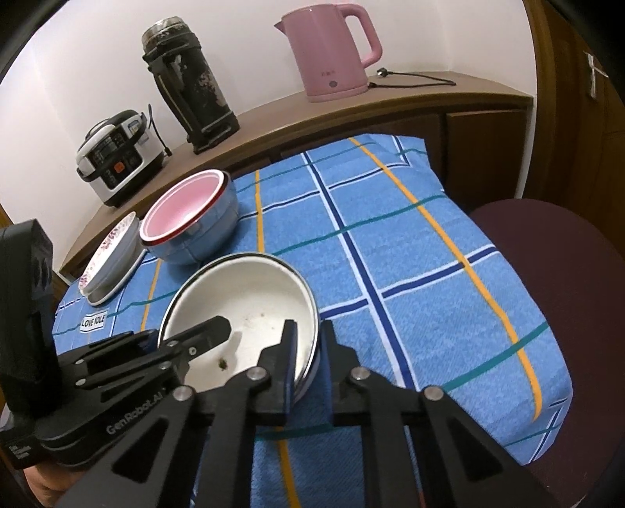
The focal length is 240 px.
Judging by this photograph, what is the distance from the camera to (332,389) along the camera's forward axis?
0.073 m

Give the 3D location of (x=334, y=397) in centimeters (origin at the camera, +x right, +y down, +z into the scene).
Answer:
(1.0, 4.3, 7.0)

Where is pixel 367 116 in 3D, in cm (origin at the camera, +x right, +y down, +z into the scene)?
(10.9, -26.3, 34.7)

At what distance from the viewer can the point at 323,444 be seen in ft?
0.362

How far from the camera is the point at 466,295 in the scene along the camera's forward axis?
14.2 cm

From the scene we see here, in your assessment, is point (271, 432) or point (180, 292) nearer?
point (271, 432)

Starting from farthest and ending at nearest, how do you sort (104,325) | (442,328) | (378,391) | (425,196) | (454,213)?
1. (104,325)
2. (425,196)
3. (454,213)
4. (442,328)
5. (378,391)

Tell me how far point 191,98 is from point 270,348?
47.9cm

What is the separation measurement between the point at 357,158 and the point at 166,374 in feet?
1.021

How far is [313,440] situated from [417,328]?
9.6 cm

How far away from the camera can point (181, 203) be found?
0.918ft

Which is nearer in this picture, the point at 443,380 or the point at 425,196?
the point at 443,380

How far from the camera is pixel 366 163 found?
0.279 m

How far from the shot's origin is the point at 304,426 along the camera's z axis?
121 millimetres

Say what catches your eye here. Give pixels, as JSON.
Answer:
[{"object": "floral plate", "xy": [109, 250]}, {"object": "dark red chair seat", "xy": [555, 274]}]

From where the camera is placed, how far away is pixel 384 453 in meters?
0.044

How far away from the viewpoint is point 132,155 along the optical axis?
1.291 ft

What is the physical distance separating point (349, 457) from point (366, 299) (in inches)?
4.23
